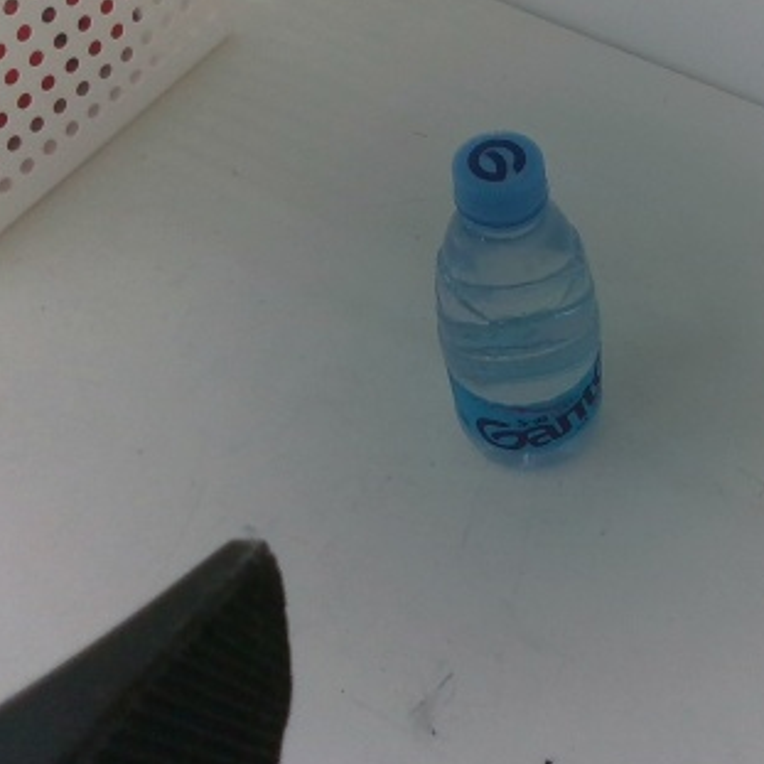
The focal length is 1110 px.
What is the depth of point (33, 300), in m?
0.551
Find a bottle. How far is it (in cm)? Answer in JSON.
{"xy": [512, 278], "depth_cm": 39.9}
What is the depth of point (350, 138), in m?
0.620
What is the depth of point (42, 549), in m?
0.469
